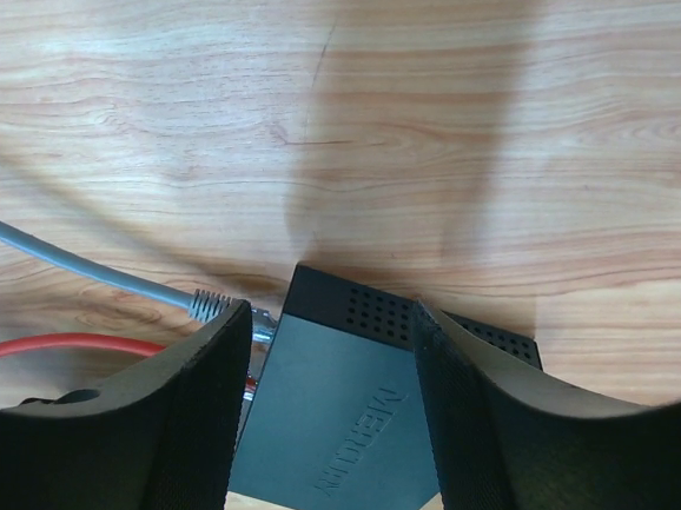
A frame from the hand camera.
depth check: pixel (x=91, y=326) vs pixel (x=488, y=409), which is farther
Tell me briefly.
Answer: Pixel (x=91, y=326), it's more distant.
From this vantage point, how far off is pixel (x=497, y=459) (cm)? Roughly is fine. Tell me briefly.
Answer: Approximately 7 centimeters.
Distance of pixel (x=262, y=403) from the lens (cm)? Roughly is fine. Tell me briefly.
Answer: About 19 centimeters.
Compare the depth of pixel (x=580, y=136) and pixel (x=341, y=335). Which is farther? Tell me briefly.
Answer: Probably pixel (x=341, y=335).
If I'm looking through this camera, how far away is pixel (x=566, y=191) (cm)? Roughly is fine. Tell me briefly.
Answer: It's roughly 14 centimeters from the lens.
